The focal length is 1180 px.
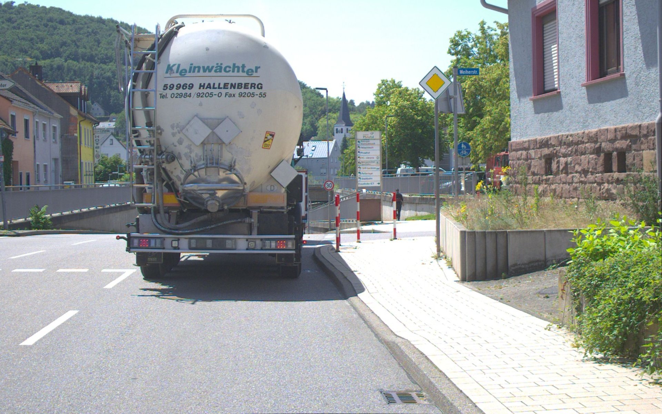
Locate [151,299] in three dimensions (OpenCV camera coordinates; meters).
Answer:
(-2.34, 1.27, 15.55)

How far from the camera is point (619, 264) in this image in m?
9.30

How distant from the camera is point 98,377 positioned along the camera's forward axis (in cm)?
934

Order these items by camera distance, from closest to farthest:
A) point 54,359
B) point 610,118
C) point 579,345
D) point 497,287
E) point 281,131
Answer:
point 579,345 → point 54,359 → point 497,287 → point 281,131 → point 610,118

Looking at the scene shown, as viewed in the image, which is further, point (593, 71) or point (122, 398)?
point (593, 71)

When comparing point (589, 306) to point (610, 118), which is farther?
point (610, 118)

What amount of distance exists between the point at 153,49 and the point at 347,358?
761cm

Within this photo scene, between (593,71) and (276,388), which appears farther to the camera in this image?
(593,71)

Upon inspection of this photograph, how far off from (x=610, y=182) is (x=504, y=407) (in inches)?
465

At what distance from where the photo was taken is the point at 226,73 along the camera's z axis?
1591 cm

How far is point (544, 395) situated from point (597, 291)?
1.91 metres

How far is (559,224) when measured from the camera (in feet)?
53.2

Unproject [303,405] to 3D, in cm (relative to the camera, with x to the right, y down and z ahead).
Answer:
(-17, 139, 814)

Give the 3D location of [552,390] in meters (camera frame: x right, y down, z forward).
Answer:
(1.48, 1.24, 7.83)

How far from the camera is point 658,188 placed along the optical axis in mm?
15868

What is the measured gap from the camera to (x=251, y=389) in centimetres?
887

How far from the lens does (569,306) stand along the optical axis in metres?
10.7

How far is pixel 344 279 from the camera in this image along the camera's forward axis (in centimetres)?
1815

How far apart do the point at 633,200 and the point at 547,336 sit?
607 centimetres

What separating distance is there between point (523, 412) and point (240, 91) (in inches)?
370

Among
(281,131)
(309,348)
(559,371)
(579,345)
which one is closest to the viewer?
(559,371)

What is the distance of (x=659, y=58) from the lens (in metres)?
16.4

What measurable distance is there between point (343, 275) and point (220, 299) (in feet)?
11.1
